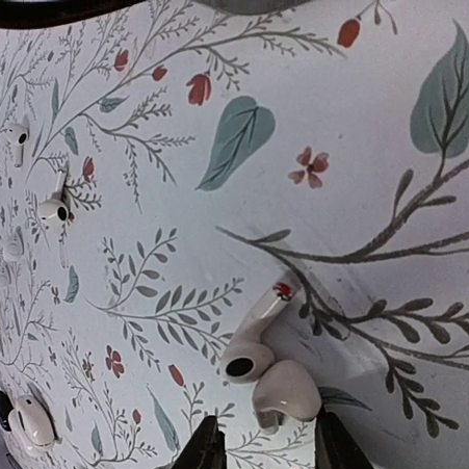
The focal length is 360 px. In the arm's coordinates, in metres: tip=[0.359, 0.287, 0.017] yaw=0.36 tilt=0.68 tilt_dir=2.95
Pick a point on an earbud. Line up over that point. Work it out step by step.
Earbud: pixel (248, 358)
Spot straight below the gripper: (284, 416)
Error right in the picture ≈ -0.008 m
Error up in the picture ≈ 0.021 m
Picture right, in the arm's axes = (cos(yaw), sin(yaw)) = (cos(0.36), sin(0.36)) = (0.936, 0.352)
Picture up, in the arm's axes = (-sin(yaw), cos(yaw)) = (-0.352, 0.936)
Move = error right × picture right + error up × picture up = -0.008 × (0.936, 0.352) + 0.021 × (-0.352, 0.936) = (-0.015, 0.017) m
Target = tip + move = (0.359, 0.287) + (-0.015, 0.017) = (0.344, 0.304) m
Length of the move = √((-0.015)² + 0.017²) = 0.023 m
Already lined up (within 0.02 m)? 0.023 ≥ 0.02, so no
